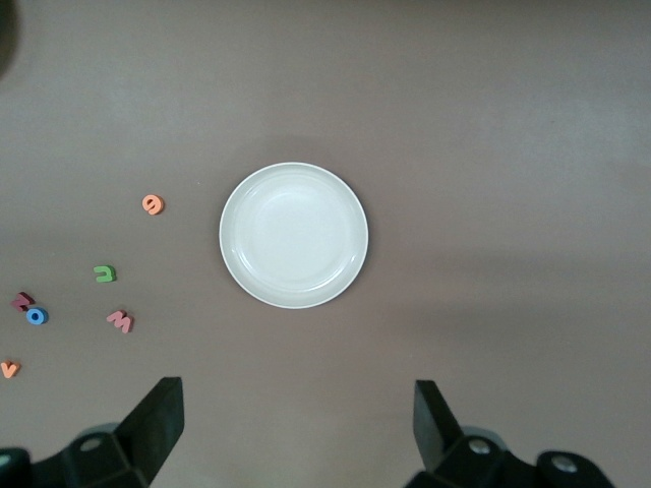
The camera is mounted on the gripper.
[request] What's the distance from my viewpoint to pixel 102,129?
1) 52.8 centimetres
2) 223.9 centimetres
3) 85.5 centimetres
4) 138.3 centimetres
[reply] 1
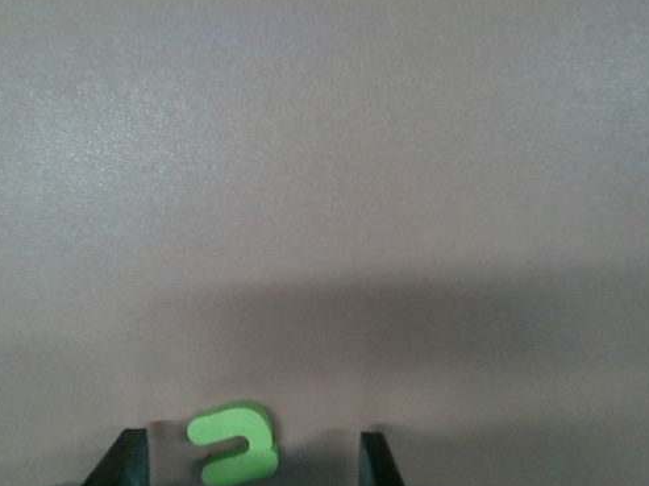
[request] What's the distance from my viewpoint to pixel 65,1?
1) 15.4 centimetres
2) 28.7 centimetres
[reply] 1
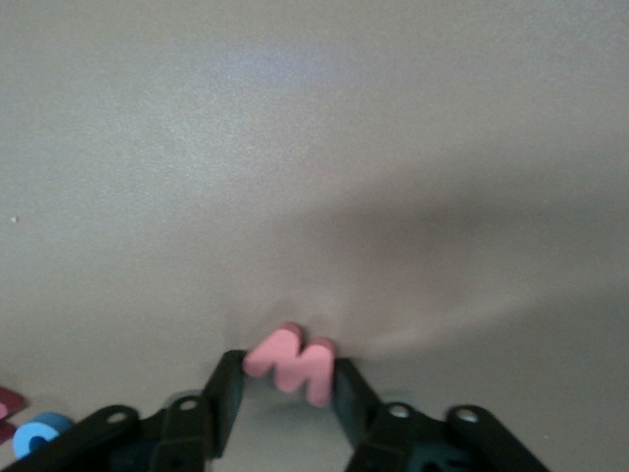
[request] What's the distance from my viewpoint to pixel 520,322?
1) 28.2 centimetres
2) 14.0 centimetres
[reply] 2
